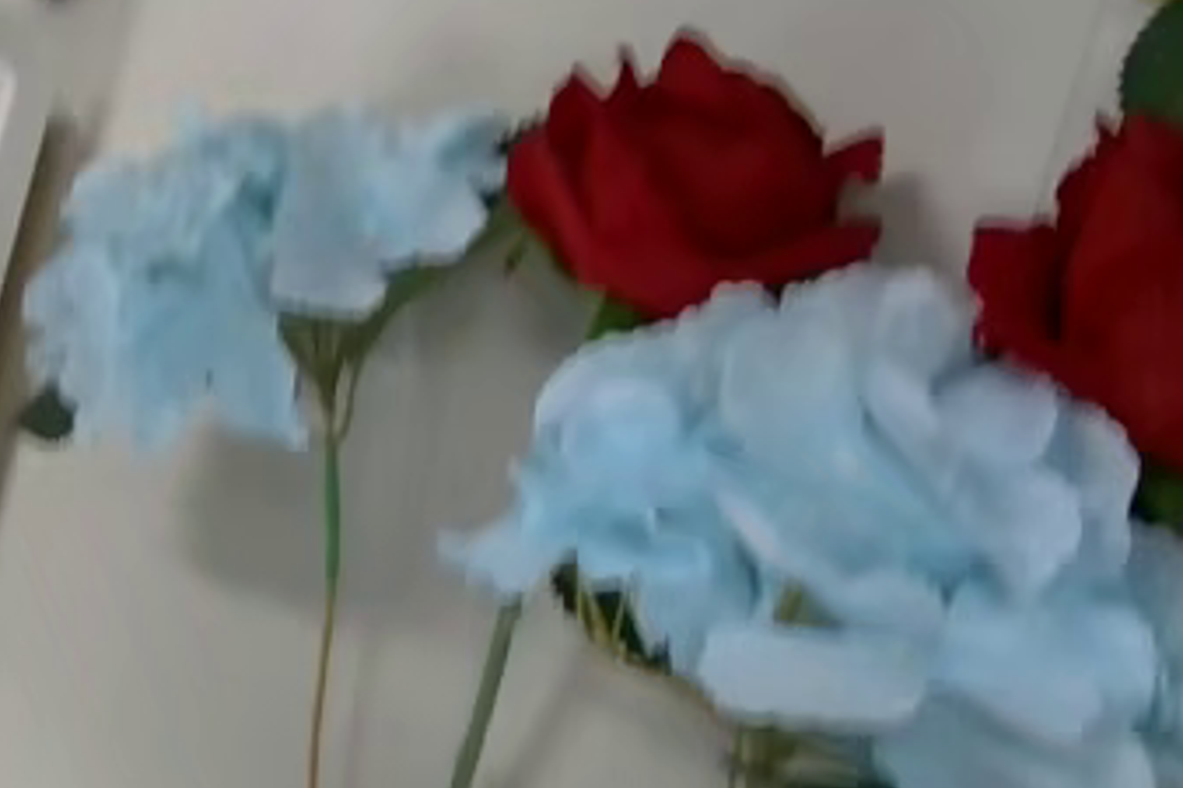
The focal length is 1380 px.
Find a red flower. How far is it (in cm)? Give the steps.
Location: (691, 176)
Edge pixels: (546, 114), (838, 265)
Size in pixels = sqrt((838 - 546)**2 + (265 - 114)**2) = 329 px
True size ~ 7.9 cm
Depth = focal length * true size / size in pixels = 1380 * 7.9 / 329 = 33.1 cm
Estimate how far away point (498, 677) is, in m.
0.40
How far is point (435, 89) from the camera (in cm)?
45.9
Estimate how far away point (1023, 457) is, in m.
0.25
